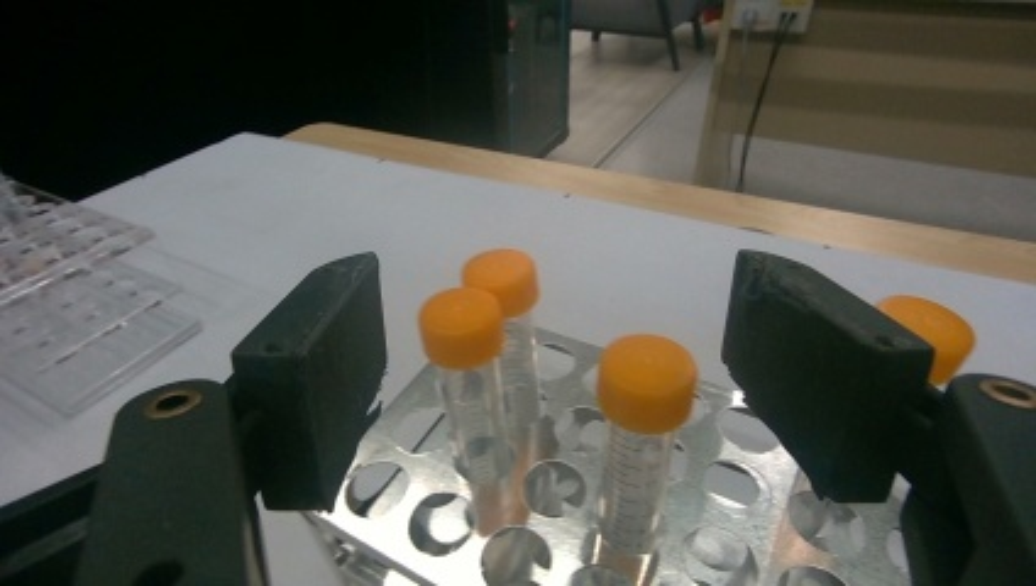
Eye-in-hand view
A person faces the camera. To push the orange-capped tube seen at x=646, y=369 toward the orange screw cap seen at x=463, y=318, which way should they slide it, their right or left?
Right
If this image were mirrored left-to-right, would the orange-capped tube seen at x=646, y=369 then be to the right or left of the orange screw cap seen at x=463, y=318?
Left
